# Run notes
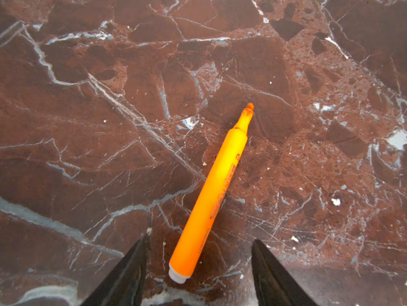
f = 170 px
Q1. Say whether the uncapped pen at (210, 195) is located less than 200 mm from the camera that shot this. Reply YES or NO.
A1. YES

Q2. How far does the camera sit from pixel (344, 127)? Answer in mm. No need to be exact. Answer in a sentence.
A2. It's 144 mm away.

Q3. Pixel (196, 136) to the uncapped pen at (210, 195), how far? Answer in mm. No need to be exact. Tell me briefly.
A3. Somewhere around 45 mm.

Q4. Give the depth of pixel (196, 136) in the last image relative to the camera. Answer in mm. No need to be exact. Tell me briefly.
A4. About 133 mm from the camera.

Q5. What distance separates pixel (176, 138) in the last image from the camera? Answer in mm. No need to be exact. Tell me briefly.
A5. 132 mm.

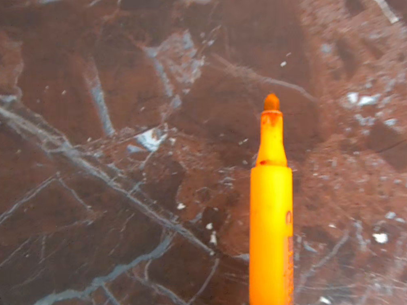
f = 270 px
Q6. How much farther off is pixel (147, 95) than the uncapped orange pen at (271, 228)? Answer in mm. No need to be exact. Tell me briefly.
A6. Around 59 mm, I think.

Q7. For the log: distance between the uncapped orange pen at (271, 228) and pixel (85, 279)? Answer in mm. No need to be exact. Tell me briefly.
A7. About 85 mm.

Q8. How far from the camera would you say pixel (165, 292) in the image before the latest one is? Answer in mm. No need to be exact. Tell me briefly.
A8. Maybe 110 mm.

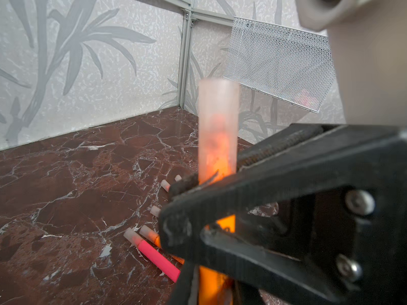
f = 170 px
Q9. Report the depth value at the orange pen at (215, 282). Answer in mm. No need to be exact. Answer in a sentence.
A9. I'd estimate 68 mm.

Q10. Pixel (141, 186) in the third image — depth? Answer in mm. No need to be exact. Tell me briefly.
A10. 416 mm.

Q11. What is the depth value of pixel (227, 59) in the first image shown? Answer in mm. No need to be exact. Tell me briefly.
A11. 151 mm, roughly.

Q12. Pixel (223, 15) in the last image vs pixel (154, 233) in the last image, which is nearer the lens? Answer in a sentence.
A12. Pixel (154, 233) in the last image is nearer the lens.

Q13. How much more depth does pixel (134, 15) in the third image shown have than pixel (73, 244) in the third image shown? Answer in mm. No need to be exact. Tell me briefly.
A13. Roughly 287 mm farther from the camera.

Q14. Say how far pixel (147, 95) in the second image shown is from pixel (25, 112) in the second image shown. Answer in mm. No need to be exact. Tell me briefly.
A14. Roughly 51 mm.

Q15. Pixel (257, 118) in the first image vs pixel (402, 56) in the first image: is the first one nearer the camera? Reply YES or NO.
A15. YES

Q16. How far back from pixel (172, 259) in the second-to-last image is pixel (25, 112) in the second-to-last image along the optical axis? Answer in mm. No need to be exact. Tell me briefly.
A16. Just about 20 mm.

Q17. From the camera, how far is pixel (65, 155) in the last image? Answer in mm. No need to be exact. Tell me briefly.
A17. 454 mm or so.

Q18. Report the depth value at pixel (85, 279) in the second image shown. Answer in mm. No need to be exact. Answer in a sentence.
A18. Its depth is about 126 mm.

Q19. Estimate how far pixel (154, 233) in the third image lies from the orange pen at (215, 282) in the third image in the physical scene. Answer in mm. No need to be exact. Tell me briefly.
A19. Somewhere around 279 mm.

